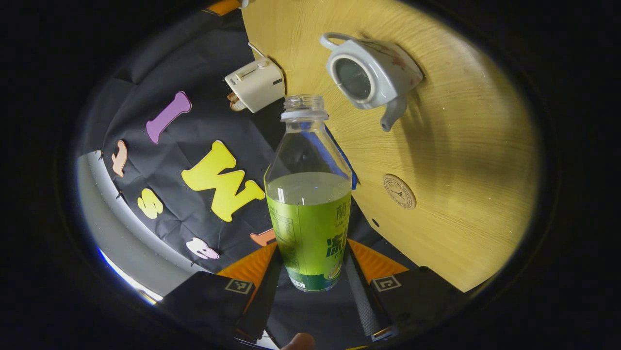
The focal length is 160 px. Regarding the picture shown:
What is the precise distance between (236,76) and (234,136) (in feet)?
1.00

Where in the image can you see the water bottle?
(310, 204)

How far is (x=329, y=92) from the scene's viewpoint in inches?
10.22

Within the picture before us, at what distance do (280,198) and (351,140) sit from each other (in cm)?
29.7

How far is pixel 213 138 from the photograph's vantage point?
521mm

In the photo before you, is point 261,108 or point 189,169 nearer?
point 261,108

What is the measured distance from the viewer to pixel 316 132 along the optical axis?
0.09 meters

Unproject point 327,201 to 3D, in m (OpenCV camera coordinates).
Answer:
(0.010, 0.015, 0.086)

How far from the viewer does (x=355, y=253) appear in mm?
109

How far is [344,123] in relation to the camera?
0.31m

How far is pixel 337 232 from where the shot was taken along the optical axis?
9.7 centimetres

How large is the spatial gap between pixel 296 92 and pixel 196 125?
44.9cm

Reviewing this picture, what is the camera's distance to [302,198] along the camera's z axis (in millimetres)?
84

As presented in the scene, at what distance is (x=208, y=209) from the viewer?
60.8 centimetres

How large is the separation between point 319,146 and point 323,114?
2.4cm

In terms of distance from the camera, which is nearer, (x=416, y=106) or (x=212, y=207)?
(x=416, y=106)

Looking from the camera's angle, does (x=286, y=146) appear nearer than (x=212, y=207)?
Yes

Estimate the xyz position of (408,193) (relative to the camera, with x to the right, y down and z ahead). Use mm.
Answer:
(192, 35, 258)
